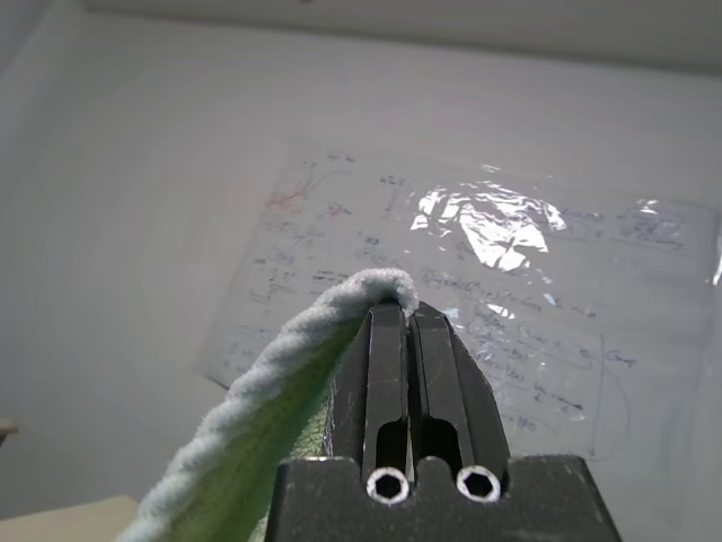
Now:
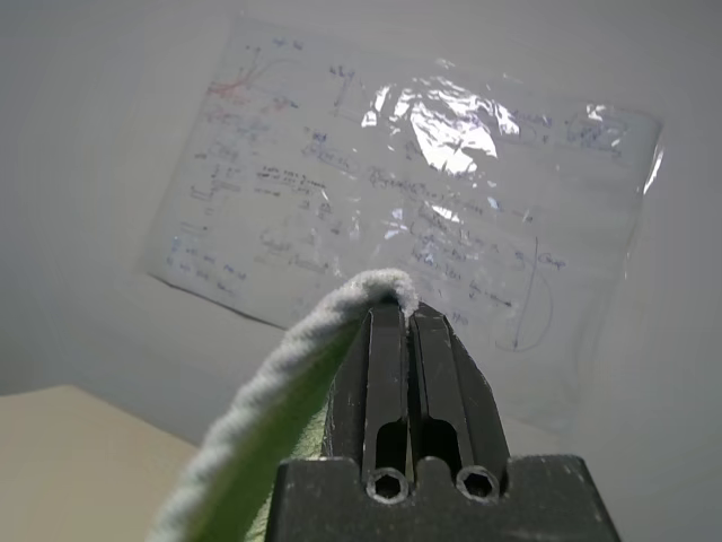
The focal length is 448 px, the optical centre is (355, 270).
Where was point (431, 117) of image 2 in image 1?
[481, 218]
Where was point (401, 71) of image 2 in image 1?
[448, 177]
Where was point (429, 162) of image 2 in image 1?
[481, 260]
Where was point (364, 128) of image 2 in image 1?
[415, 230]
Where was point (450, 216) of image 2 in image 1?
[507, 314]
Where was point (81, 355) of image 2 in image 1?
[135, 459]
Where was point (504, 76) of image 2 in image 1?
[550, 176]
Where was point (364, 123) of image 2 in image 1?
[415, 226]
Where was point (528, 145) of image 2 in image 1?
[581, 240]
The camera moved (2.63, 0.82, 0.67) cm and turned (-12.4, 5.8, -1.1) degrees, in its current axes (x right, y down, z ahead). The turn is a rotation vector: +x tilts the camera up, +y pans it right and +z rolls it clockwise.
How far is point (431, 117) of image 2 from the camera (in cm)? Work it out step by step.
Match in image 1: (481, 218)
Lens distortion: small
With the camera's turn undone = (481, 218) rotated by (12.4, -5.8, 1.1) degrees = (440, 120)
Shift in x = 440 - 431 = 9 px, too small to triangulate
Estimated depth ~ 130.4 cm
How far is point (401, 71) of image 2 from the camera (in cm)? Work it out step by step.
Match in image 1: (448, 177)
Lens distortion: small
With the camera's turn undone = (448, 177) rotated by (12.4, -5.8, 1.1) degrees = (409, 73)
Shift in x = 409 - 401 = 8 px, too small to triangulate
Estimated depth ~ 133.4 cm
